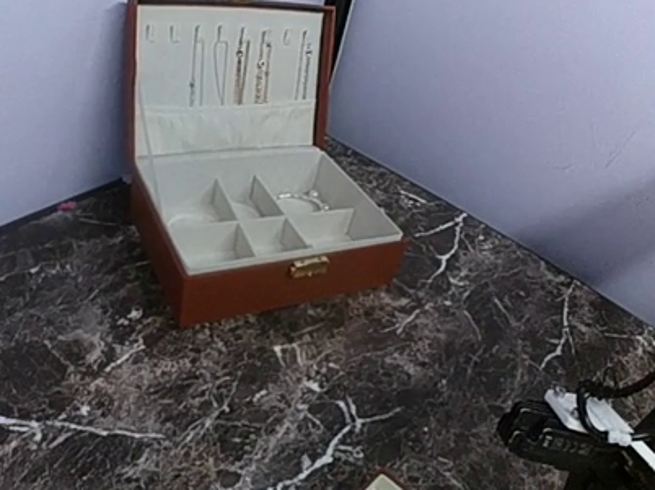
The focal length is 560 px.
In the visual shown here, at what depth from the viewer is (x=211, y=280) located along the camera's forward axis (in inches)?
17.58

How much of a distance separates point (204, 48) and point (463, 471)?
0.469 m

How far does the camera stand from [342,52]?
33.68 inches

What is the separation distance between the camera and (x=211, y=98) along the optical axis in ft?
1.882

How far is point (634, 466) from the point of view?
265 millimetres

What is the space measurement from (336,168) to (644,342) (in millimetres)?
434

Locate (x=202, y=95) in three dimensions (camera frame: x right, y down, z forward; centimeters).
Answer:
(-13.1, -15.8, 56.7)

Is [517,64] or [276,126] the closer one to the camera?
[276,126]

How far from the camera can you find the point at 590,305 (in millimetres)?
644

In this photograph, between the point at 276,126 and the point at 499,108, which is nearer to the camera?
the point at 276,126

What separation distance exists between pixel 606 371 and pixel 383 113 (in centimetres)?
50.8

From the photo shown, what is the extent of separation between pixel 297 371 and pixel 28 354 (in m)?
0.222

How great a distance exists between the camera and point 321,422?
16.66 inches

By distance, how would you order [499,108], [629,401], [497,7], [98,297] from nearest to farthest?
[98,297], [629,401], [497,7], [499,108]

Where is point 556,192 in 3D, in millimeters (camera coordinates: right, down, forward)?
(319, -71, 734)

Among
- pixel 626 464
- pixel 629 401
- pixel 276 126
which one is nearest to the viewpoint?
pixel 626 464

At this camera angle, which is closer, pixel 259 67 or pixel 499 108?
pixel 259 67

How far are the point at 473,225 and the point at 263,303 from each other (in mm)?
349

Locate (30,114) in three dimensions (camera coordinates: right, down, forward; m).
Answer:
(-0.290, -0.128, 0.484)

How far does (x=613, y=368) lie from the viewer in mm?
558

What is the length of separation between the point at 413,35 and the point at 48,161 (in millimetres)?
532

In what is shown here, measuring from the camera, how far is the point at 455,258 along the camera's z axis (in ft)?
2.145

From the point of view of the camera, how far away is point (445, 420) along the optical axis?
45.3 centimetres
